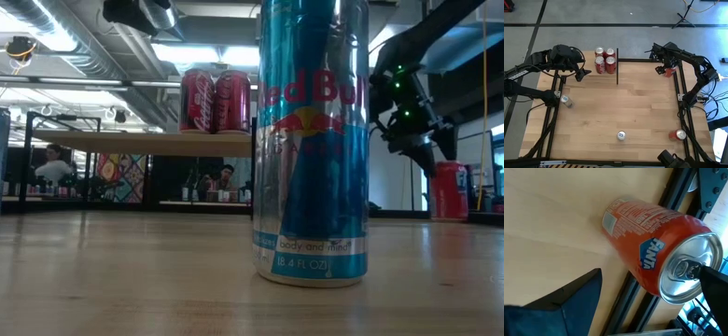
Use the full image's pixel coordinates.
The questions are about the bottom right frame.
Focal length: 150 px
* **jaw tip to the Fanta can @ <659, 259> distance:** 0.023 m
